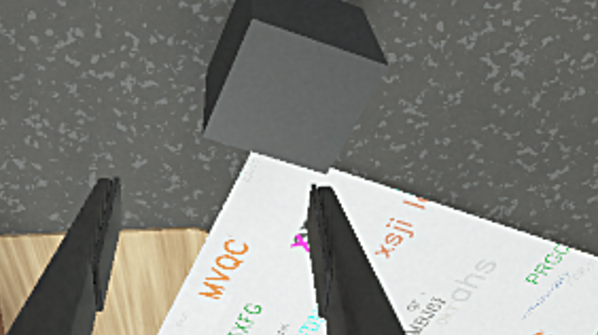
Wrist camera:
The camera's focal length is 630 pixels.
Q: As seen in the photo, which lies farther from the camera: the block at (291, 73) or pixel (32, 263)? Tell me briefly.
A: My answer is pixel (32, 263).
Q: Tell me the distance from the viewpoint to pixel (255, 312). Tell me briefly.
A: 0.290 m from the camera.
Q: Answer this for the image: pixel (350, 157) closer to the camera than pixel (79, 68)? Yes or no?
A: No.
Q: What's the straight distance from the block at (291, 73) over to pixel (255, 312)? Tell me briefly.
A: 0.148 m or so.
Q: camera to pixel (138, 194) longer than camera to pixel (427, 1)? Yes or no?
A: Yes.
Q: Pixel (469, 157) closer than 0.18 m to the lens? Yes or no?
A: No.
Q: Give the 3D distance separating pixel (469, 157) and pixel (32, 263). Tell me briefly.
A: Looks like 0.183 m.
